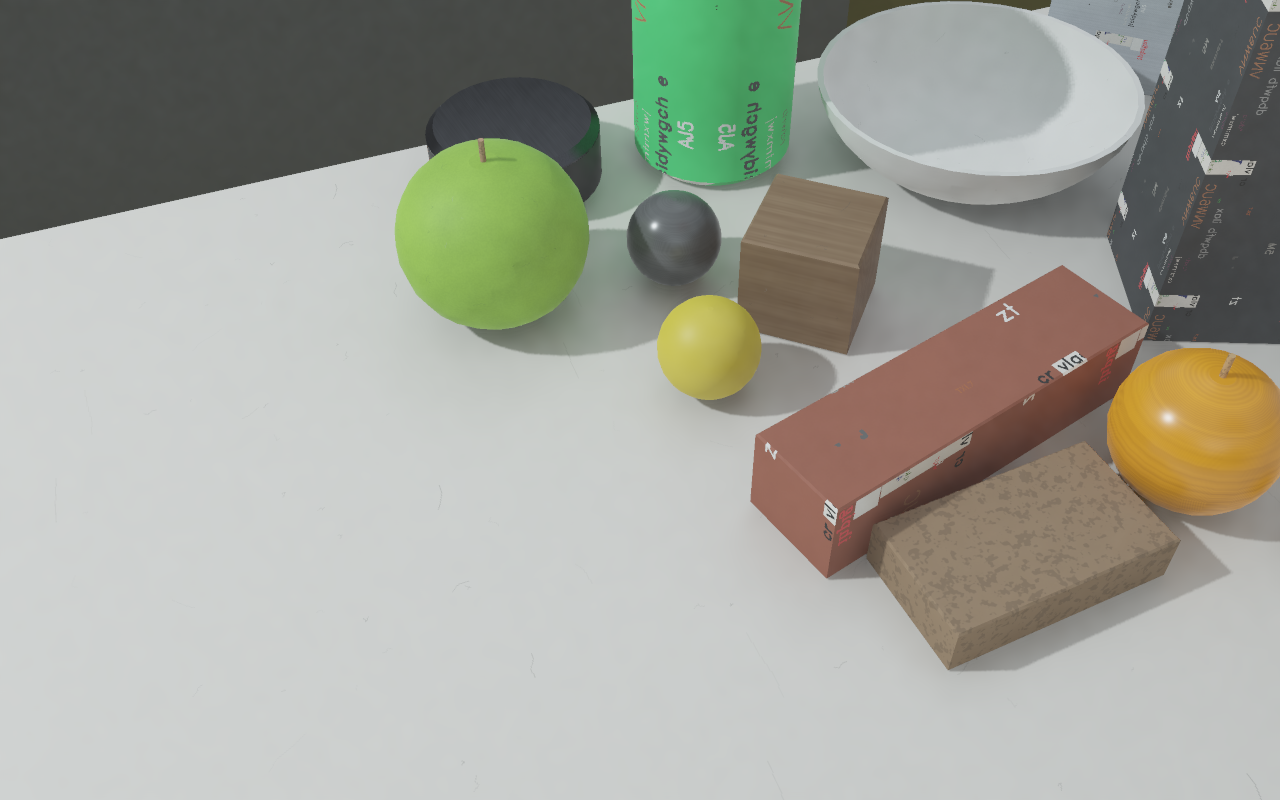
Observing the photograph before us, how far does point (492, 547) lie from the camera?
1.511 ft

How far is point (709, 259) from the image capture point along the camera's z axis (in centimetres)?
54.2

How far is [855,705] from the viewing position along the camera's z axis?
413 millimetres

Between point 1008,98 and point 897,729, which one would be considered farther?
point 1008,98

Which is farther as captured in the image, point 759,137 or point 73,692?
point 759,137

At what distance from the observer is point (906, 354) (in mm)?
472

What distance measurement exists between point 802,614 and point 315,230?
310 millimetres

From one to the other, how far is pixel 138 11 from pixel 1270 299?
776 mm

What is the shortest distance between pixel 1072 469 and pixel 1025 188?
0.157 meters

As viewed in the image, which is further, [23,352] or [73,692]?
[23,352]

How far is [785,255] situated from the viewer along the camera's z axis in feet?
1.649

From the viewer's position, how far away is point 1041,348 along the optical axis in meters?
0.473

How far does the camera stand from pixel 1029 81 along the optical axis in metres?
0.647

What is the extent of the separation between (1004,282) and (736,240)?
125 mm

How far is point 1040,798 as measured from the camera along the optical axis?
15.31 inches

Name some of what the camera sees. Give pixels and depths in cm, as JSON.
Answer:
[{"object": "cube", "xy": [811, 261], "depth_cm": 50.0}, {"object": "box", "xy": [1019, 552], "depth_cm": 42.8}]

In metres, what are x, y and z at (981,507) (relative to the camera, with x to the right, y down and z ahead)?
(0.123, 0.039, 0.442)

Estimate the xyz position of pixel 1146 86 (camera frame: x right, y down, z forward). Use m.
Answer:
(0.273, -0.169, 0.661)
